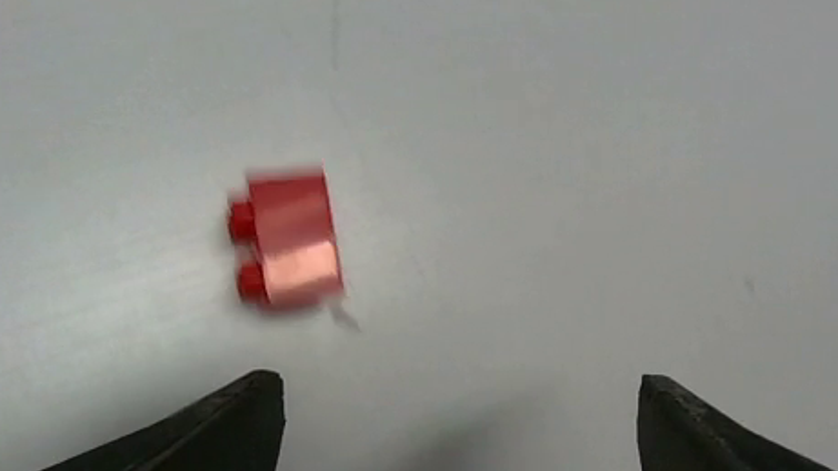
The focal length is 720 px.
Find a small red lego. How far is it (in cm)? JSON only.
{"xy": [286, 235], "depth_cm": 17.5}
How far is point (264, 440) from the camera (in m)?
0.140
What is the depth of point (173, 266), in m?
0.193
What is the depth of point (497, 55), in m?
0.233
